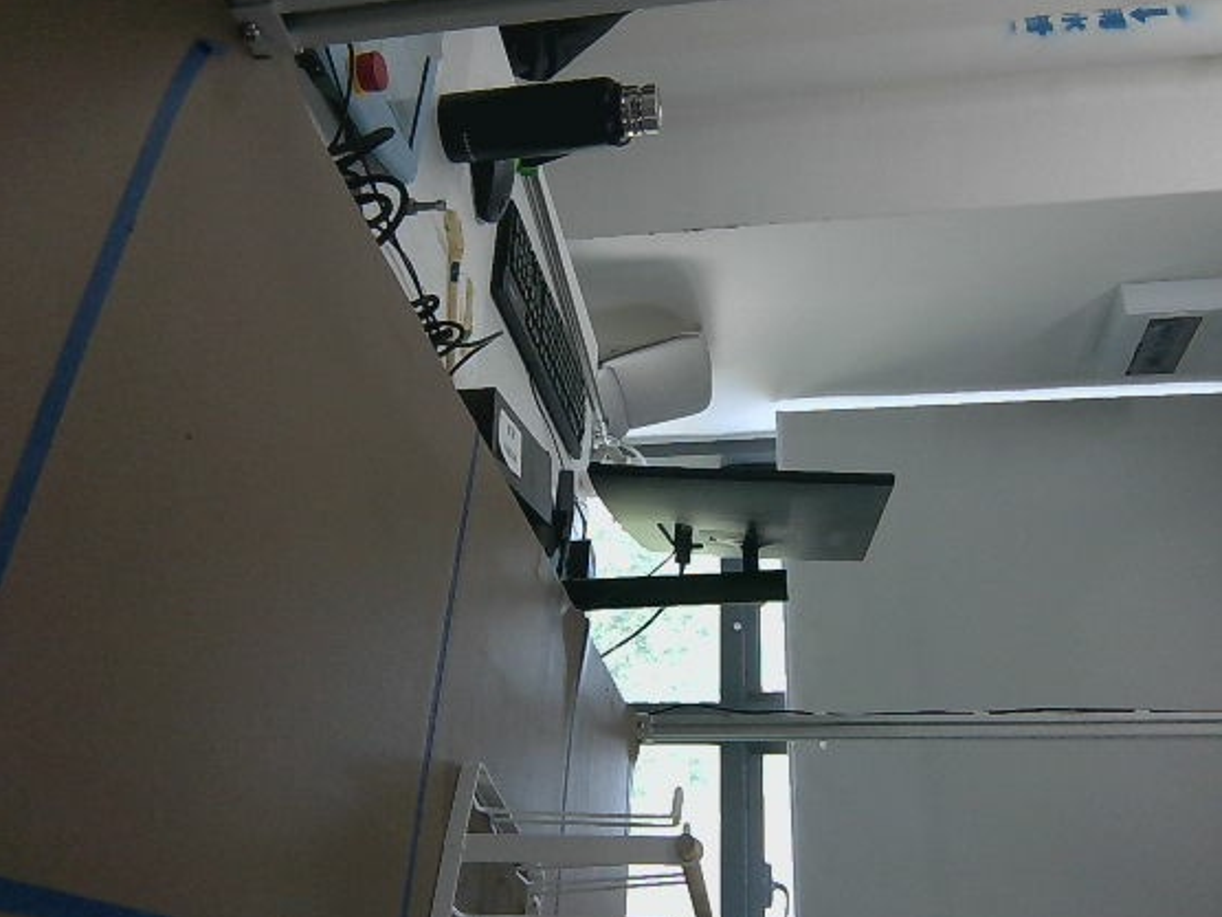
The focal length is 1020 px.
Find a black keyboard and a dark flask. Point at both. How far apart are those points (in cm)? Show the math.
Black keyboard: pixel (537, 328), depth ≈ 135.2 cm
Dark flask: pixel (548, 119), depth ≈ 104.1 cm
Difference across the image ≈ 16.6 cm
Depth difference = 135.2 - 104.1 = 31.1 cm
Distance = √(difference across the image² + depth difference²) = √(16.6² + 31.1²) = 35.3 cm
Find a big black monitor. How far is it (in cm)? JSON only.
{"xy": [748, 513], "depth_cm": 116.6}
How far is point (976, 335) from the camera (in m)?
2.666
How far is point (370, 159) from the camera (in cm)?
84.3
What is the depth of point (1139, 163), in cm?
224.0
